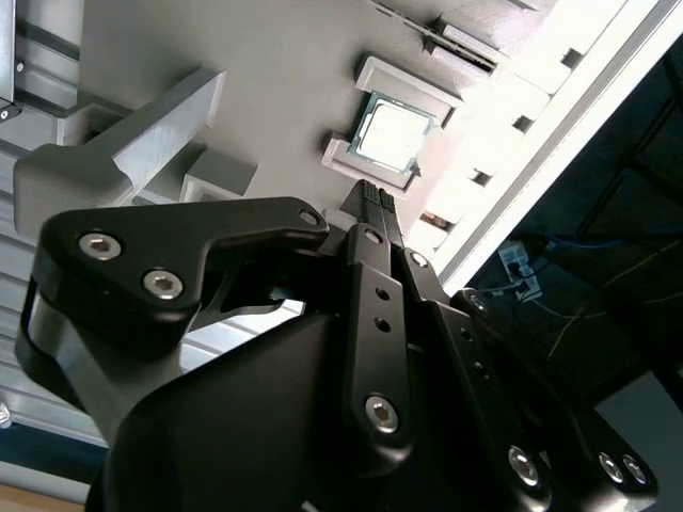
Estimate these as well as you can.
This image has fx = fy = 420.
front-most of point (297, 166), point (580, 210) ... point (297, 166)
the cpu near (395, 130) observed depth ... 23.4 cm
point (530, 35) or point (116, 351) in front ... point (116, 351)
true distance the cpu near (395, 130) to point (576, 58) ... 10.6 cm
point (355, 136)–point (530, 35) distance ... 10.5 cm
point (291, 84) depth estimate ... 23.4 cm
